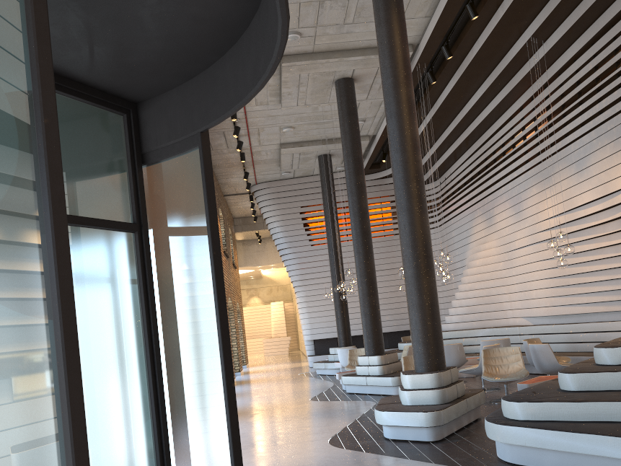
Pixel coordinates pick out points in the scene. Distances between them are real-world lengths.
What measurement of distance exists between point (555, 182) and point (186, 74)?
9.57 meters

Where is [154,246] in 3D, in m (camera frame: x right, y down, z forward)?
(-0.86, 0.07, 3.50)

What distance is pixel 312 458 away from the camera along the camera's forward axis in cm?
654

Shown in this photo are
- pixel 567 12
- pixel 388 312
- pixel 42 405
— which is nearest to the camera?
pixel 42 405

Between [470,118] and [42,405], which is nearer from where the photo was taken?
[42,405]

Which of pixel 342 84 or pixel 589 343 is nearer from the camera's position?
pixel 589 343

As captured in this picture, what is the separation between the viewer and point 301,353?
31.9 m

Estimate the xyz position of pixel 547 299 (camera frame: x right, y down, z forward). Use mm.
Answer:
(4584, 1277, 12249)

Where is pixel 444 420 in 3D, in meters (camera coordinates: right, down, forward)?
(1.45, 2.02, 6.73)

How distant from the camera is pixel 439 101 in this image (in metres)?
13.9

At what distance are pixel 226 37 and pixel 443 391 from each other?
17.4 feet

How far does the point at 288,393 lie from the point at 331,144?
6815mm

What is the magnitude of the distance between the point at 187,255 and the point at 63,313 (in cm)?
244

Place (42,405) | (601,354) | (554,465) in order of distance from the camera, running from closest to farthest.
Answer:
(42,405), (554,465), (601,354)

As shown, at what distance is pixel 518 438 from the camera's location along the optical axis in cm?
526

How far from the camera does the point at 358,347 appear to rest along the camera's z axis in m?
21.0

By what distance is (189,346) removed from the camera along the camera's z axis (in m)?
3.33

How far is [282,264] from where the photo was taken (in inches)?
1323

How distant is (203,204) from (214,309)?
1.78 ft

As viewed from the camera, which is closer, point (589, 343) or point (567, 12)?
point (567, 12)

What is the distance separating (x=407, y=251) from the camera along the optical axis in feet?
25.0

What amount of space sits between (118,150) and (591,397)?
4.24 m

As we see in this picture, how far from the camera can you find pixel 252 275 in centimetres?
3816
